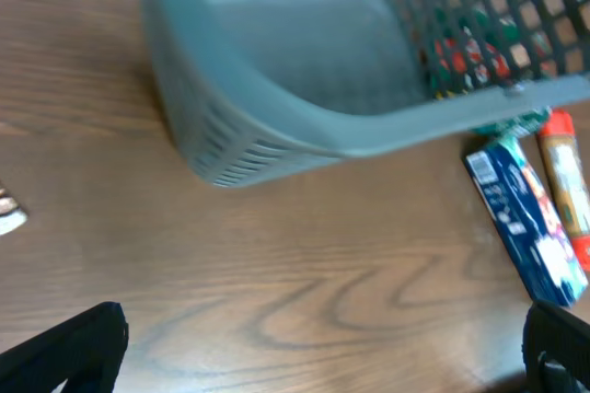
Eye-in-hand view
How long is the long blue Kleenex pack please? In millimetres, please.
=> It's about 263 millimetres long.
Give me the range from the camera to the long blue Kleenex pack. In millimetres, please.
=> Depth: 518 millimetres.
